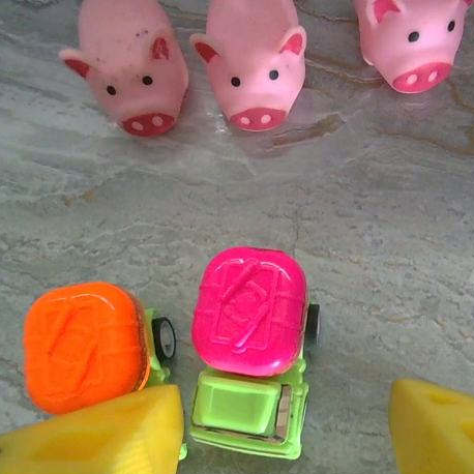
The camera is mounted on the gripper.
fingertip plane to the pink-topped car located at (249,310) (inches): 0.2
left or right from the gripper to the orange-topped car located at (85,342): left
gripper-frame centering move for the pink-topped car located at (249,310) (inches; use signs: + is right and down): -0.3, -0.8
